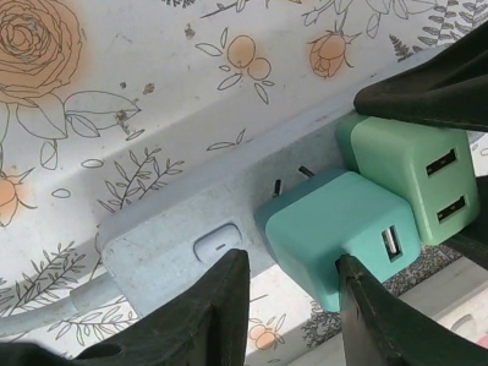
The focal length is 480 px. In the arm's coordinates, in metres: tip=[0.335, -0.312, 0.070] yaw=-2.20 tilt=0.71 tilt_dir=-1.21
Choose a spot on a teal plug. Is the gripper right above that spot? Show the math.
Teal plug: at (329, 228)
Going straight down, the gripper lands at: (288, 259)
Offset right in the image ~ 0.013 m
Offset up in the image ~ 0.009 m
Image right, in the arm's axes = (cos(yaw), sin(yaw)) = (cos(-2.20), sin(-2.20)) = (-0.589, -0.808)
Image up, in the arm's axes = (-sin(yaw), cos(yaw)) = (0.808, -0.589)
Move = offset right * image right + offset up * image up = 0.013 * (-0.589, -0.808) + 0.009 * (0.808, -0.589) = (0.000, -0.016) m
Goal = tip + move = (0.335, -0.312) + (0.000, -0.016) = (0.335, -0.328) m
Length of the move = sqrt(0.000**2 + (-0.016)**2) = 0.016 m
Lined up (within 0.02 m)? 0.016 < 0.02, so yes
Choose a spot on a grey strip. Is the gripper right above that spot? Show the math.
Grey strip: at (176, 244)
Going straight down, the gripper lands at: (288, 259)
Offset right in the image ~ -0.028 m
Offset up in the image ~ -0.002 m
Image right, in the arm's axes = (cos(yaw), sin(yaw)) = (cos(-2.20), sin(-2.20)) = (-0.589, -0.808)
Image up, in the arm's axes = (-sin(yaw), cos(yaw)) = (0.808, -0.589)
Move = offset right * image right + offset up * image up = -0.028 * (-0.589, -0.808) + (-0.002) * (0.808, -0.589) = (0.015, 0.024) m
Goal = tip + move = (0.335, -0.312) + (0.015, 0.024) = (0.350, -0.288) m
Length of the move = sqrt(0.015**2 + 0.024**2) = 0.028 m
Lined up (within 0.02 m)? 0.028 >= 0.02, so no
